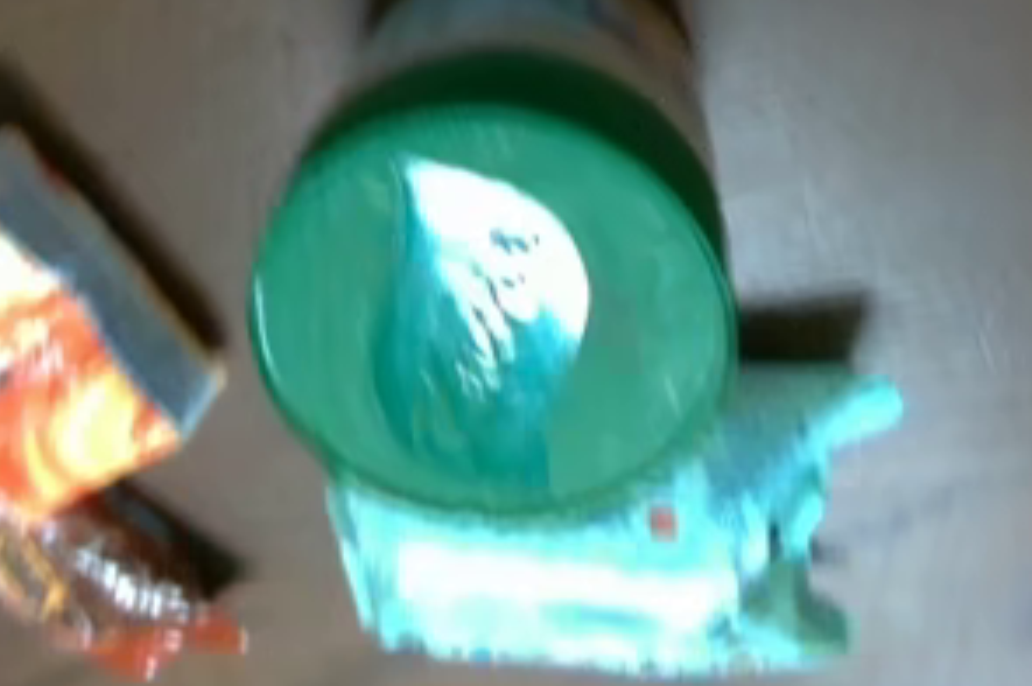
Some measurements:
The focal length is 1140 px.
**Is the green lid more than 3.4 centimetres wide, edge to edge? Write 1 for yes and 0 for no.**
1

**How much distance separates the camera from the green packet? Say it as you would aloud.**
twenty-three centimetres

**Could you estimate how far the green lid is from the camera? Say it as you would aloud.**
fifteen centimetres

